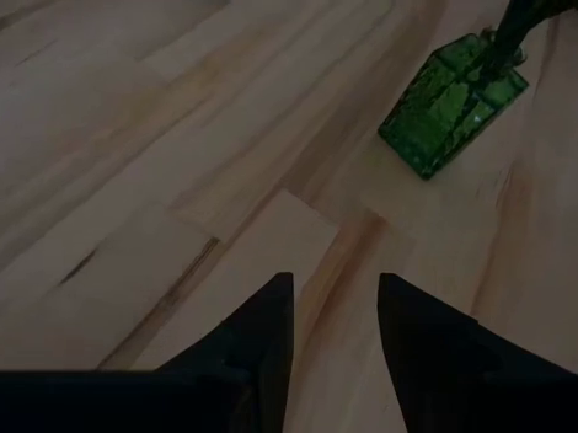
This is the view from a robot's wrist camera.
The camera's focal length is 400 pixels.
How far across, left or right, is the green vase from the jaws, in cm?
8.0 cm to the right
I'd like the distance from the camera to the green vase. In cm, please.
Approx. 24.1 cm
In the wrist cam view, is the green vase up or down from where the gripper points, and by how much, in cm?
4.3 cm up
